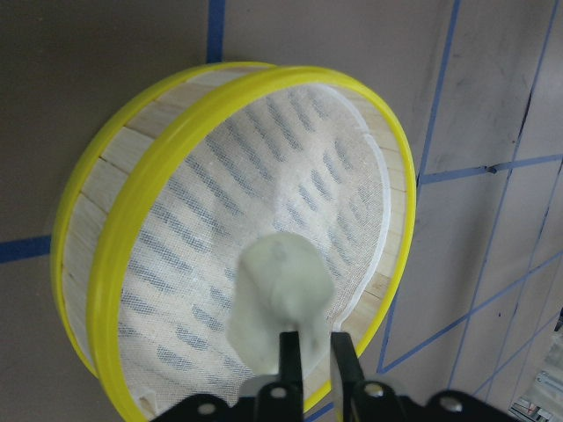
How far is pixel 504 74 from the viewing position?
456 millimetres

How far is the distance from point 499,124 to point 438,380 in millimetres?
399

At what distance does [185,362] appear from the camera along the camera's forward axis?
23.5 cm

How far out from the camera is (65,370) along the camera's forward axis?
0.716ft

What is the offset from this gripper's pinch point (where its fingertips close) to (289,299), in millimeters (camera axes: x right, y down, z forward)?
(-10, -26, -14)

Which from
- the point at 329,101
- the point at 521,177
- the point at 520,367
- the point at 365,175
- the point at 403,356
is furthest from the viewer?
the point at 520,367

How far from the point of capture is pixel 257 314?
0.155 m

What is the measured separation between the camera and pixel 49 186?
18.5 cm

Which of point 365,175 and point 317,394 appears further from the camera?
point 365,175

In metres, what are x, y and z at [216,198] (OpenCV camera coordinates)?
(-0.036, -0.006, 0.214)

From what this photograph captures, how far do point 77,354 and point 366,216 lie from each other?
201 mm

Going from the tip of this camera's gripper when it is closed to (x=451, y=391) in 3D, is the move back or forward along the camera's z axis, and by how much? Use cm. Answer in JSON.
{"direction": "back", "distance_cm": 5.3}

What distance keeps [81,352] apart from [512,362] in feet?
3.345

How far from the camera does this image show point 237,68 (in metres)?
0.202

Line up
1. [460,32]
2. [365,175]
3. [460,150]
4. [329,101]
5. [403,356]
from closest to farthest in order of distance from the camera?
[329,101], [365,175], [460,32], [460,150], [403,356]

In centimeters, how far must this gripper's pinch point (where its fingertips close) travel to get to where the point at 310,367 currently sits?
0.5

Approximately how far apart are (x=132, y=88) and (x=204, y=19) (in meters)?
0.052

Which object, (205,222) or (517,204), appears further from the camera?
(517,204)

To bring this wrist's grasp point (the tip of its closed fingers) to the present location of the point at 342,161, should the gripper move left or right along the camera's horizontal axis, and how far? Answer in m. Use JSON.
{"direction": "right", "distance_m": 0.027}

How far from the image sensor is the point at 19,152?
0.569 ft

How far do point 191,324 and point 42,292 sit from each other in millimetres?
77

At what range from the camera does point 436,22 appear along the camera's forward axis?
341mm

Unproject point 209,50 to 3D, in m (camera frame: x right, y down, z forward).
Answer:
(-0.040, -0.085, 0.216)

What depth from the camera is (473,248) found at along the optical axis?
1.834 ft

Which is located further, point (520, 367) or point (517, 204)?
point (520, 367)

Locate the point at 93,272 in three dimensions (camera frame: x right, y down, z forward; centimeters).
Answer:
(-7.1, 2.3, 15.0)

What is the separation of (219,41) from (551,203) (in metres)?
0.746
